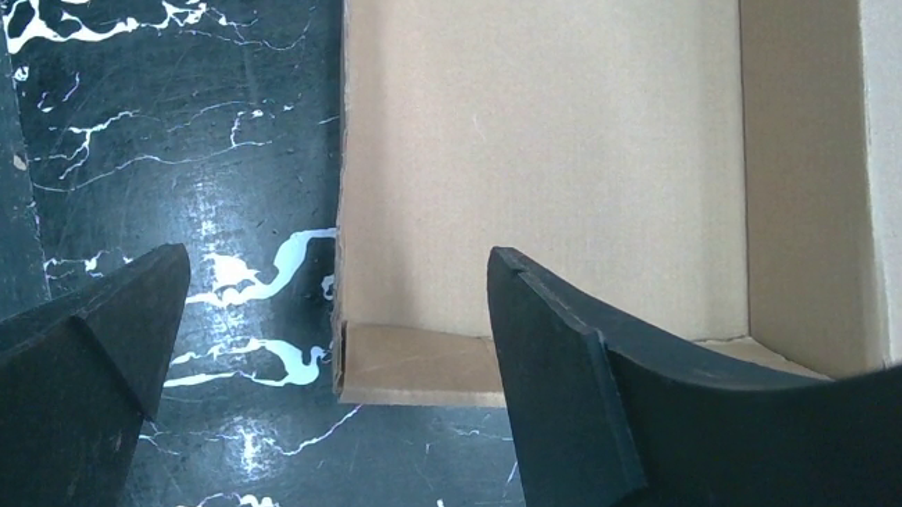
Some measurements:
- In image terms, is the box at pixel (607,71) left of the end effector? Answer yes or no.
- no
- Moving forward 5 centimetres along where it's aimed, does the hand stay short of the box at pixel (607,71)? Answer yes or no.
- yes
